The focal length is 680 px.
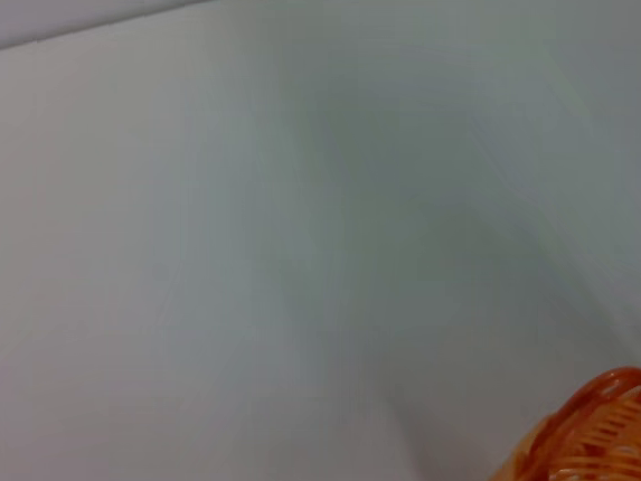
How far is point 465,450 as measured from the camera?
0.300m

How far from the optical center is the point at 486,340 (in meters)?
0.324

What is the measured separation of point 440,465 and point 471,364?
0.162 ft

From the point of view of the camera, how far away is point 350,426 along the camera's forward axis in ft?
0.955

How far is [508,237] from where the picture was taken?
1.152ft

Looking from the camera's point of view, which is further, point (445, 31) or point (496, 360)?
point (445, 31)

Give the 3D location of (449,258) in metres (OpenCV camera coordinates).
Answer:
(0.063, 0.009, 0.337)

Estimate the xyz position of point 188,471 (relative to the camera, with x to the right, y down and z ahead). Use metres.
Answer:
(-0.051, 0.090, 0.268)

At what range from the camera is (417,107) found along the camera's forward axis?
1.213 feet

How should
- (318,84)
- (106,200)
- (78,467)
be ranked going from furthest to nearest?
1. (318,84)
2. (106,200)
3. (78,467)

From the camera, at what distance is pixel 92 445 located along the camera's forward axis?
26.2cm

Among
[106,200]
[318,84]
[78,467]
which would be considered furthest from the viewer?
[318,84]

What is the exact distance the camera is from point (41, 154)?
11.99 inches

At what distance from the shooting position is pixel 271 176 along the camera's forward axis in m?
0.330

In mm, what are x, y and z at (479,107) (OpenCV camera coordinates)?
(88, -74, 381)

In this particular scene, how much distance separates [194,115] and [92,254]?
0.281ft

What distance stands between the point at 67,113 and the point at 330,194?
0.128 m

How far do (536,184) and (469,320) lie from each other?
3.66 inches

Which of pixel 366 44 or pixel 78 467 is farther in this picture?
pixel 366 44

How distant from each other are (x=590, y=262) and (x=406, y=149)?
11.2 centimetres

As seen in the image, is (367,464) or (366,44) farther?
(366,44)

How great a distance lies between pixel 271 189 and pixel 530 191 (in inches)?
5.57

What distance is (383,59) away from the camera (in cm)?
37.7
